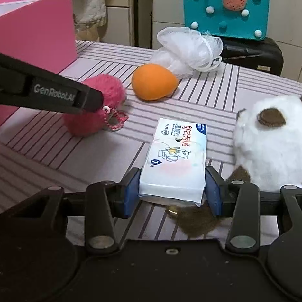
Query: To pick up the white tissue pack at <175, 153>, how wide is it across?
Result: 3.7 cm
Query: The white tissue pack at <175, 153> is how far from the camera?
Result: 15.0 cm
